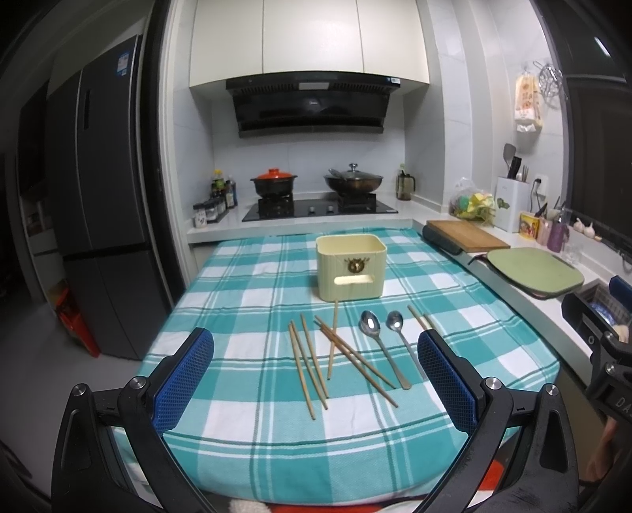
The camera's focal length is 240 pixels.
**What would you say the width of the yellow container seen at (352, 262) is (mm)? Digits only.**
161

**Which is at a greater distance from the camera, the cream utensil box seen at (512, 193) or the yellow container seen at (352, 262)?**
cream utensil box

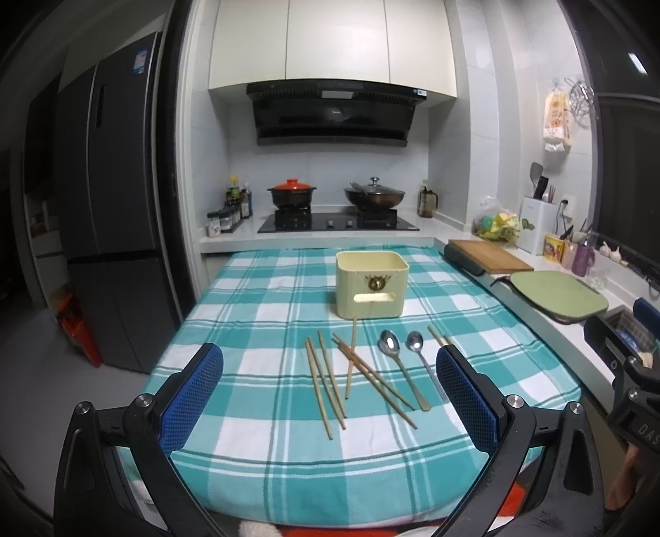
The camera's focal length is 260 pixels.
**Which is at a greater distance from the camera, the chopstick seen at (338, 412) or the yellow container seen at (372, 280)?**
yellow container

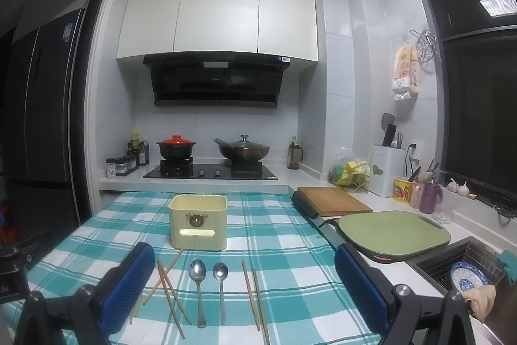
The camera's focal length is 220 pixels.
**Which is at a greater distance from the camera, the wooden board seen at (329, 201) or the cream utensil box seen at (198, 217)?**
wooden board

